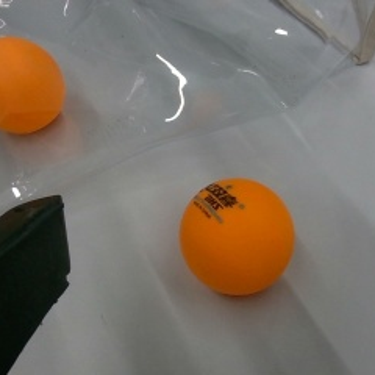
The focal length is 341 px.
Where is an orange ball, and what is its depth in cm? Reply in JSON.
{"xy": [236, 236], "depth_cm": 10.2}
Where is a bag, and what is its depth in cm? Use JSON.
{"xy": [130, 71], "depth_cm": 18.6}
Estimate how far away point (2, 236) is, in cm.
6.0
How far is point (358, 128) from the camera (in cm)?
17.4
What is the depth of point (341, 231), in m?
0.14
